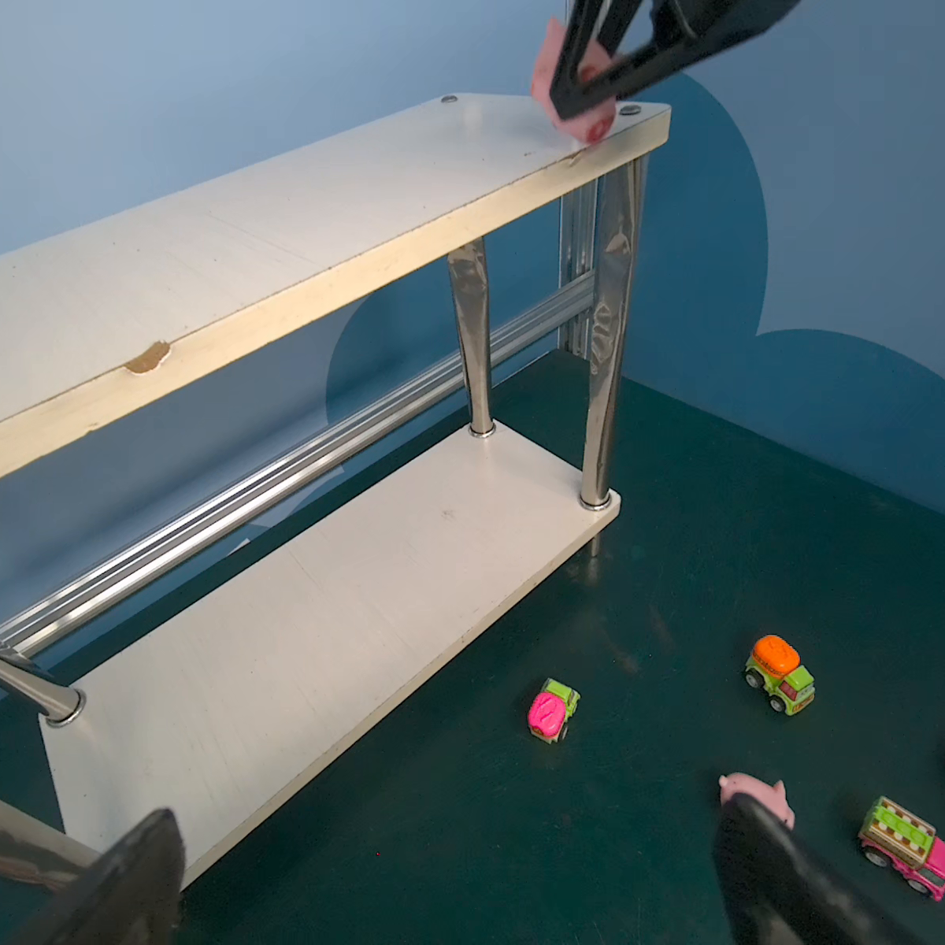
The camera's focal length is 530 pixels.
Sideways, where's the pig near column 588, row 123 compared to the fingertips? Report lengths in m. right 0.072 m
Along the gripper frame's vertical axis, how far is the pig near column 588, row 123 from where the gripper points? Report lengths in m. up 0.134 m
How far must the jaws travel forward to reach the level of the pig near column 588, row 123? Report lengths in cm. 23.9 cm
